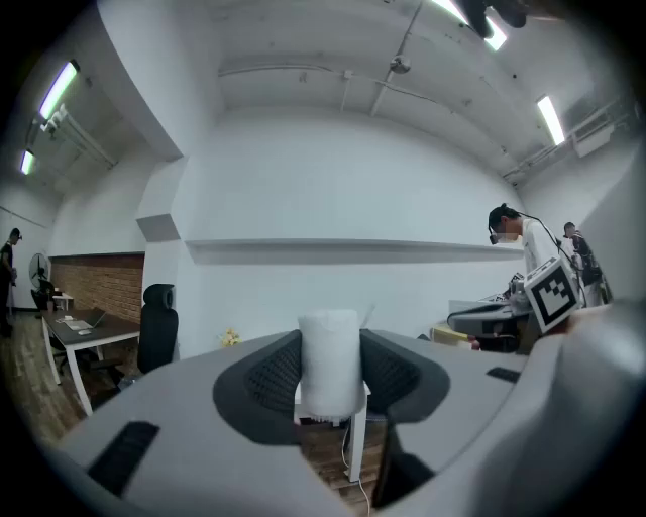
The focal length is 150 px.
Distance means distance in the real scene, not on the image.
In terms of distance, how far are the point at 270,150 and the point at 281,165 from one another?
0.19 metres

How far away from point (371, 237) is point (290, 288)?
679mm

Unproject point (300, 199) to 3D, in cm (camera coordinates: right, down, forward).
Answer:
(-16.4, -40.5, 100.8)

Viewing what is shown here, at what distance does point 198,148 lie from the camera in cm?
89.9

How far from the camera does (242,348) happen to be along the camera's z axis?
0.249 ft

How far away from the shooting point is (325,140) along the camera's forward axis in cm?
111.3

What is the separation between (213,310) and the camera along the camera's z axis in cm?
94.9

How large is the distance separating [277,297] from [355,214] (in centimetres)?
81.0

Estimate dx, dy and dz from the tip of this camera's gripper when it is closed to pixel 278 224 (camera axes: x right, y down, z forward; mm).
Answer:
(-309, -271, 853)

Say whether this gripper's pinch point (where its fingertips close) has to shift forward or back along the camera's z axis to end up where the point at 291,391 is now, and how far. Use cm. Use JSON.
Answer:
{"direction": "back", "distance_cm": 2.3}

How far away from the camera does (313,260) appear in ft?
3.67

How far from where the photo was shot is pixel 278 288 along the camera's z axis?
3.441 ft

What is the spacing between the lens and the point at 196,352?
2.816 feet

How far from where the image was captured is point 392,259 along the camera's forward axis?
3.963ft

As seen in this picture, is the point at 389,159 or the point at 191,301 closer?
the point at 191,301

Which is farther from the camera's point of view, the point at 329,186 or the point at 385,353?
the point at 329,186

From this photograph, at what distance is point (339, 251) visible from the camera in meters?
1.16

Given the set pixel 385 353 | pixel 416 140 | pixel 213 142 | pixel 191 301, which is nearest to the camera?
pixel 385 353

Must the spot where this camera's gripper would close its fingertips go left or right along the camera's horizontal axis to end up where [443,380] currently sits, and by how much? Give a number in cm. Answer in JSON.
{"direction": "right", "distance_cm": 4.0}

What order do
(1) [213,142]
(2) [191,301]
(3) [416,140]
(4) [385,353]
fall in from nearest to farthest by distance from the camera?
1. (4) [385,353]
2. (2) [191,301]
3. (1) [213,142]
4. (3) [416,140]

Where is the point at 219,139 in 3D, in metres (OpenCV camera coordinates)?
(-0.951, -1.076, 1.015)

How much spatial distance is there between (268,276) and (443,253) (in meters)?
1.62

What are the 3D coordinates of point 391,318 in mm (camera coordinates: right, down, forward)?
(539, 490, 1119)

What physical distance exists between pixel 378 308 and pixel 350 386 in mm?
1144

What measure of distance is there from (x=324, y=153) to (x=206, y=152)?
104.1 centimetres

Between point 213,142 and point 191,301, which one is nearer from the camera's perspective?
point 191,301

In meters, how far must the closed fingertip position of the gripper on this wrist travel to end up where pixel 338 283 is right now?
1.02
